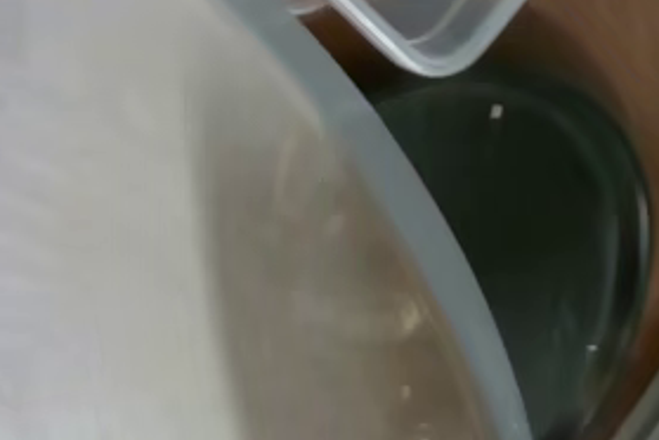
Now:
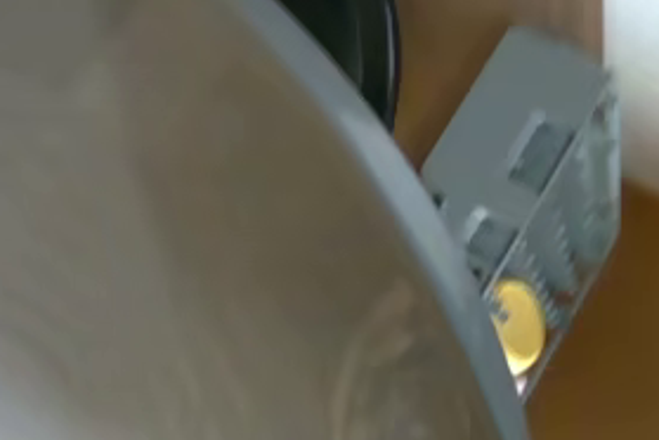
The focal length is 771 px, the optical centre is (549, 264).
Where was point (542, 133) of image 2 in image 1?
out of view
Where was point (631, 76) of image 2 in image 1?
out of view
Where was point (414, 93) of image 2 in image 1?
out of view
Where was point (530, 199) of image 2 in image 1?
out of view
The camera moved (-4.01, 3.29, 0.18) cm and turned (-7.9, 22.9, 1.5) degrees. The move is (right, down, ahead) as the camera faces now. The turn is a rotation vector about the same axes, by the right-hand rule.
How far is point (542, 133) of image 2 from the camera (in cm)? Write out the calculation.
Match in image 1: out of view, so can't triangulate
Estimated depth: about 62.4 cm
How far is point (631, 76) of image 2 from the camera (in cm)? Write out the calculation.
Match in image 1: out of view, so can't triangulate
Estimated depth: about 98.5 cm
